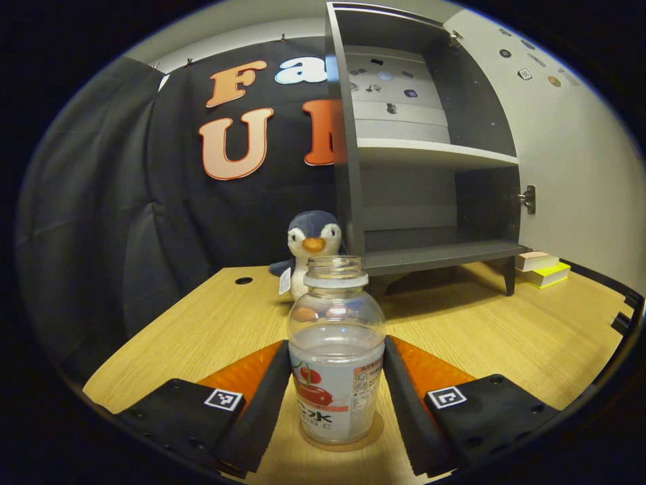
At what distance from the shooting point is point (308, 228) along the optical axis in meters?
0.368

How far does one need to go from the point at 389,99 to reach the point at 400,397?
2.397 feet

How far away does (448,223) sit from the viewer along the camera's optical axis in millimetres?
548

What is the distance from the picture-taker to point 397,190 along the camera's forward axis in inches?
20.76

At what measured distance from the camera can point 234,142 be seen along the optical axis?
0.693 metres

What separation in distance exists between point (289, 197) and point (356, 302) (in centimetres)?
66.0

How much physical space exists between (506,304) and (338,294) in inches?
17.50

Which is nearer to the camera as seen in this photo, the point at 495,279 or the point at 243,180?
the point at 495,279

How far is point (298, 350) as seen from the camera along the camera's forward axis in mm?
112

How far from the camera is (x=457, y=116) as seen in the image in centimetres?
42.6

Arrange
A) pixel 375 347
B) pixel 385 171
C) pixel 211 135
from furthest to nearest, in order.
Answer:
pixel 211 135 → pixel 385 171 → pixel 375 347

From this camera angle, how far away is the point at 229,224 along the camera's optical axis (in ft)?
2.523

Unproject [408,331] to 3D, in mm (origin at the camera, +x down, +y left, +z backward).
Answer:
(176, -147, -325)

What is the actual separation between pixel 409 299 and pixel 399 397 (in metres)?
0.391

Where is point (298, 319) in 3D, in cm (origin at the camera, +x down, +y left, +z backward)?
(5.2, 1.5, -12.0)

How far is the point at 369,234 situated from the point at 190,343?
48.7 centimetres

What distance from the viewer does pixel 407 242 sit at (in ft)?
1.354

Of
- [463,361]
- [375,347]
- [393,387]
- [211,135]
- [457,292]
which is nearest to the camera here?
[393,387]

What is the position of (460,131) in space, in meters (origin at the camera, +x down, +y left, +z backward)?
(-0.363, -0.384, -0.438)

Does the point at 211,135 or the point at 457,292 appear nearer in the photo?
the point at 457,292

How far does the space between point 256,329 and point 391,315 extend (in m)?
0.267

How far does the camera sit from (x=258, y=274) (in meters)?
0.699
